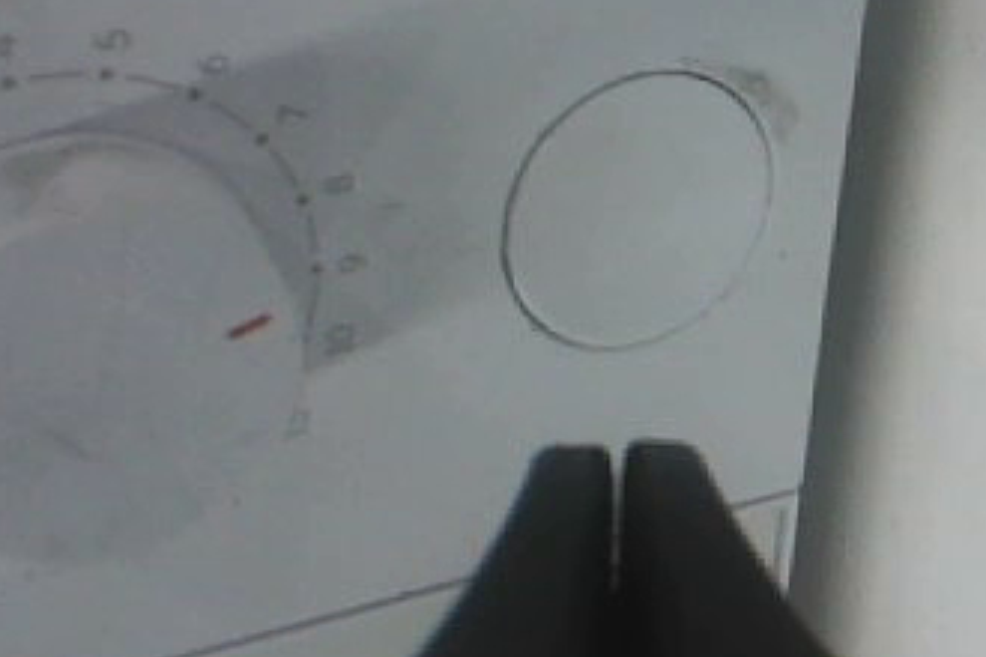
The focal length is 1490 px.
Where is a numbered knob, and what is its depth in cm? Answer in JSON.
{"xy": [85, 356], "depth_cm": 14.1}
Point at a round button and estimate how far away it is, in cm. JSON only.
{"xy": [637, 210], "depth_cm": 18.4}
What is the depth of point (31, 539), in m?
0.146
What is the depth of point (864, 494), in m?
0.221
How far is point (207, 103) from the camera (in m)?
0.154
